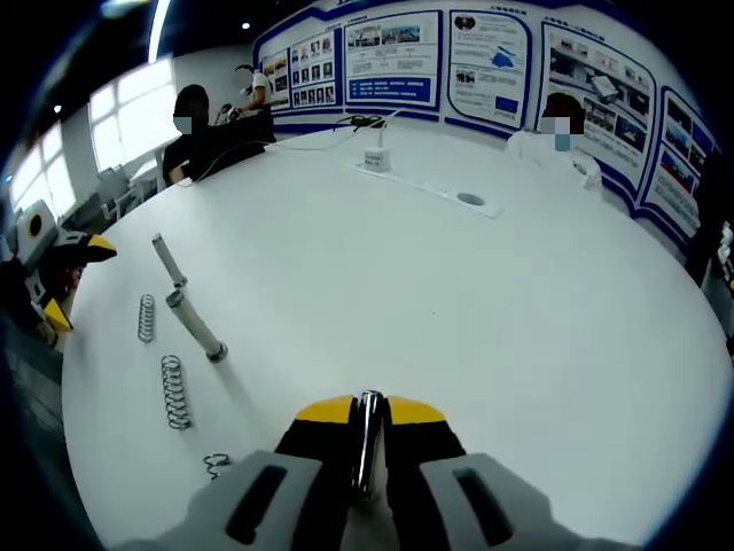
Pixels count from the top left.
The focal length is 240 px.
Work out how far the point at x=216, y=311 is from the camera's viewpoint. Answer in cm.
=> about 16.3 cm
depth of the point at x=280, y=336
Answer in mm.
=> about 150 mm
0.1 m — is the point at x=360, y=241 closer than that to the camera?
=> no
